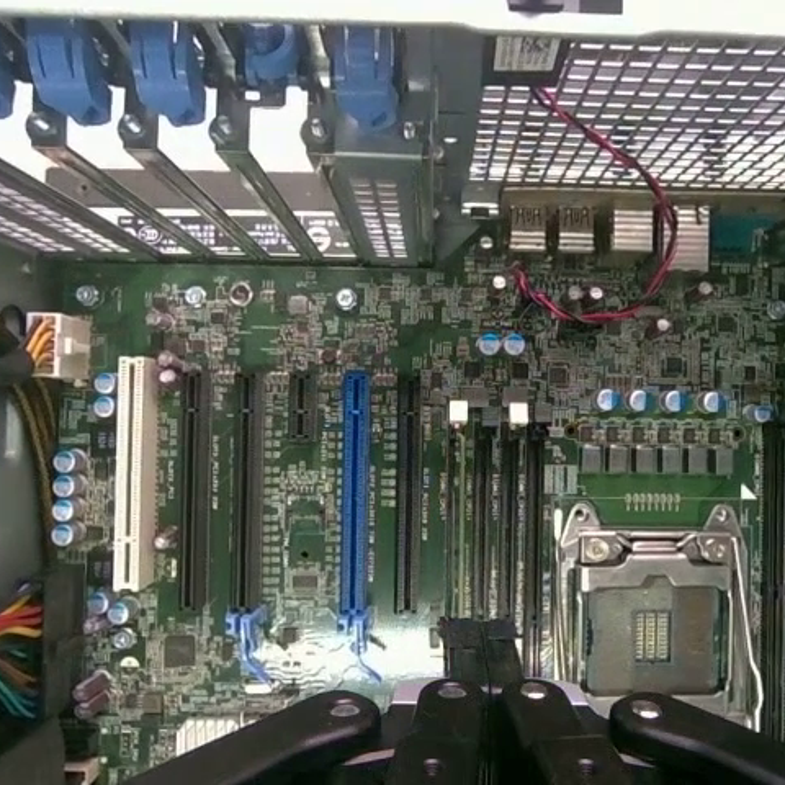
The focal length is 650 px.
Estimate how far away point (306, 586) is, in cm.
25.3
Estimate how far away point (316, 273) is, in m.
0.256
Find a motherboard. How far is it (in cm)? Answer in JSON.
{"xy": [378, 448], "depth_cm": 25.5}
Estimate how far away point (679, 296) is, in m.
0.260
